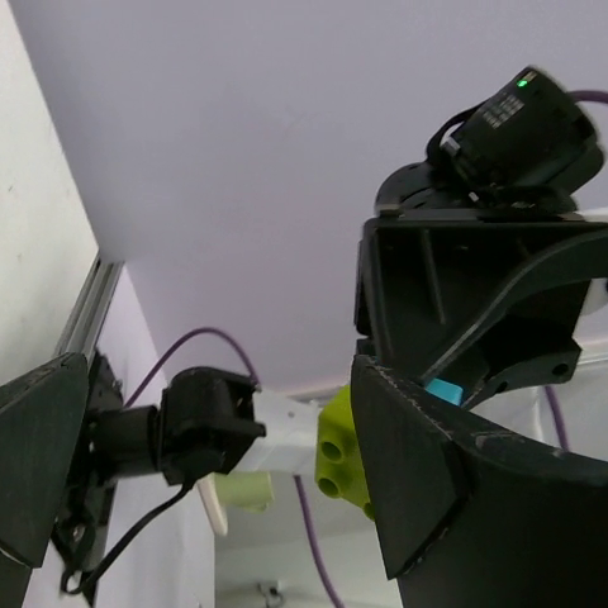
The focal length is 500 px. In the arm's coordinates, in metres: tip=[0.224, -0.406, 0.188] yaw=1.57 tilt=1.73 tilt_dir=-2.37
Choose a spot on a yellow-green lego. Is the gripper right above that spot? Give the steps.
Yellow-green lego: at (340, 469)
Where the gripper would land: left of the image
Error right in the image ≈ 0.041 m
Error up in the image ≈ 0.001 m
Image right, in the arm's axes = (cos(yaw), sin(yaw)) = (cos(1.57), sin(1.57)) = (0.001, 1.000)
Image up, in the arm's axes = (-sin(yaw), cos(yaw)) = (-1.000, 0.001)
Move = error right · image right + error up · image up = 0.041 · (0.001, 1.000) + 0.001 · (-1.000, 0.001) = (-0.001, 0.041) m
Goal = tip + move = (0.224, -0.406) + (-0.001, 0.041) = (0.223, -0.365) m
Distance to move = √((-0.001)² + 0.041²) = 0.041 m
Lined up (within 0.02 m)? 0.041 ≥ 0.02, so no
